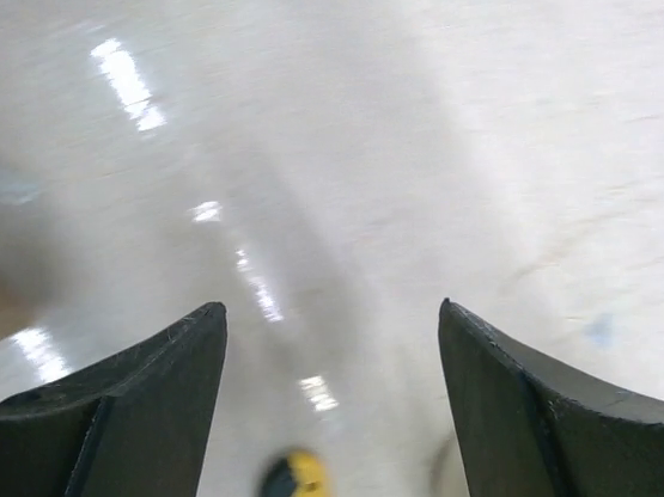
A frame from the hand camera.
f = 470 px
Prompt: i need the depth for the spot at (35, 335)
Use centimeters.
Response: 17.3

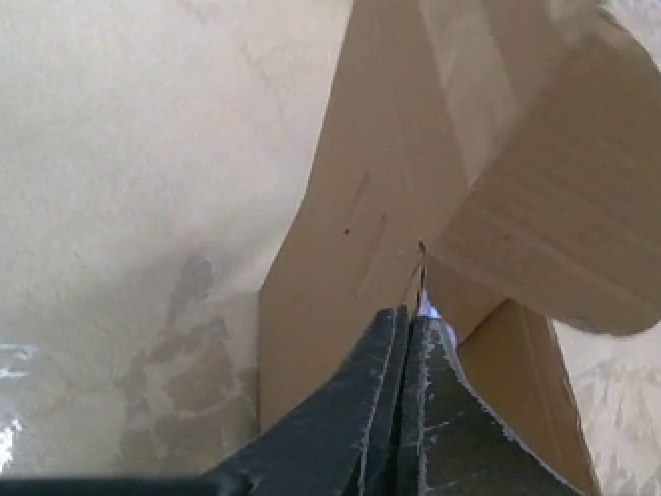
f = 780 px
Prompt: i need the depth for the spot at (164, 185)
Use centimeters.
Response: 33.1

